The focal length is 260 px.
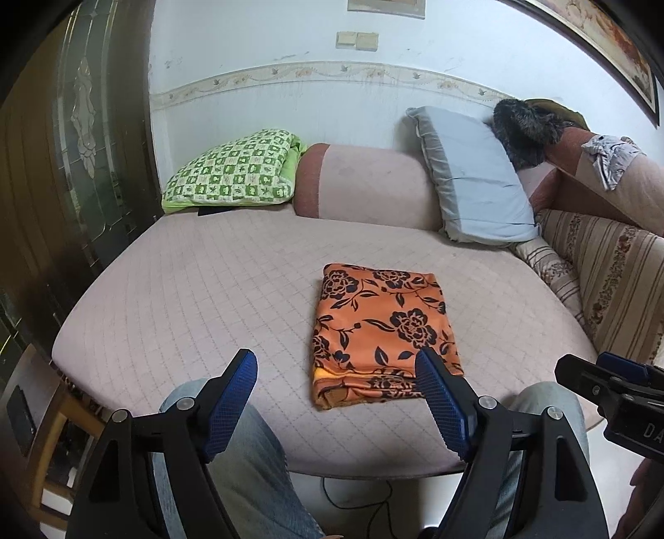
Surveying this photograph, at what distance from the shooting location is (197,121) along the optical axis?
38.39 inches

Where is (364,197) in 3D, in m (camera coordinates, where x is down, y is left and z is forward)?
(-0.285, -0.111, 0.843)

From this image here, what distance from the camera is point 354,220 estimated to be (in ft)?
2.826

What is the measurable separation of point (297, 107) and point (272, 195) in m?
0.439

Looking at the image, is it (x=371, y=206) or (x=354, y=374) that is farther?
(x=371, y=206)

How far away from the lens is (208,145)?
1.051 m

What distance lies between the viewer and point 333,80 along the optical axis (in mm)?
817

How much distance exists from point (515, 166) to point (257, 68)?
1167 mm

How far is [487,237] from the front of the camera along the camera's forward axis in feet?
2.147

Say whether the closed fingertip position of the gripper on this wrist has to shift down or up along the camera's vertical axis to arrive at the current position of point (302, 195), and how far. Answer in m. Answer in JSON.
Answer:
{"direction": "up", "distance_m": 0.349}

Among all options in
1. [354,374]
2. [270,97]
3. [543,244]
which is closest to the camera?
[354,374]

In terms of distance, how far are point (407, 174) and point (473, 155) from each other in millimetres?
264

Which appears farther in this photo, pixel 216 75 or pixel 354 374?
pixel 216 75

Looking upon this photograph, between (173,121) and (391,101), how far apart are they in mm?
1097

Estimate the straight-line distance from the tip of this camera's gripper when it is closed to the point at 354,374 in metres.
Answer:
0.240

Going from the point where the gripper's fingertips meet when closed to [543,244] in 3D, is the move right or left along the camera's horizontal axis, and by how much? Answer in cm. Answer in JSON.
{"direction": "right", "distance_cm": 72.4}

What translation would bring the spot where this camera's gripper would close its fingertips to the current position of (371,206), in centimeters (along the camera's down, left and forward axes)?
(-28.9, -13.7, 71.7)

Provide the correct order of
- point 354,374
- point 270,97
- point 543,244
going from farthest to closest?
point 270,97
point 543,244
point 354,374

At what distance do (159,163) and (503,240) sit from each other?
160.4 cm

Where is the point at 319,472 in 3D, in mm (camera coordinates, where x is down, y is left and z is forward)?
(277, 18, 294)

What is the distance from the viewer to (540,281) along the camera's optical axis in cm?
58.8

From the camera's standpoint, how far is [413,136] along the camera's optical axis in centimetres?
91.0

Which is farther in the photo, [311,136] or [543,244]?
[311,136]

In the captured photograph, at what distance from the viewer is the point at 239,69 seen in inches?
31.66

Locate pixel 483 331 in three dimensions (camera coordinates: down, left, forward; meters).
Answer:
(0.106, -0.318, 0.464)

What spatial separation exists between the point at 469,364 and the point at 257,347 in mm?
397

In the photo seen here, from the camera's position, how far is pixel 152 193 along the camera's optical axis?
107.9cm
